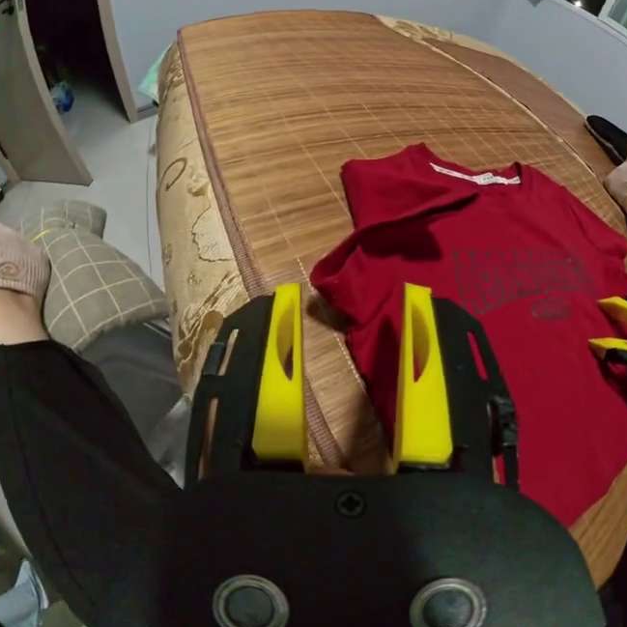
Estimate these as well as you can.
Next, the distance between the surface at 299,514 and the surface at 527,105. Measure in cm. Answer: 99.8 centimetres
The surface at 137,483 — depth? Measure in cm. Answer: 15.7 centimetres
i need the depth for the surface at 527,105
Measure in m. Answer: 0.485 metres
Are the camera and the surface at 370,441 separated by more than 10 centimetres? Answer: yes
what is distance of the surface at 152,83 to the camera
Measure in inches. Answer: 28.3 inches
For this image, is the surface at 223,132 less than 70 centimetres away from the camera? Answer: yes
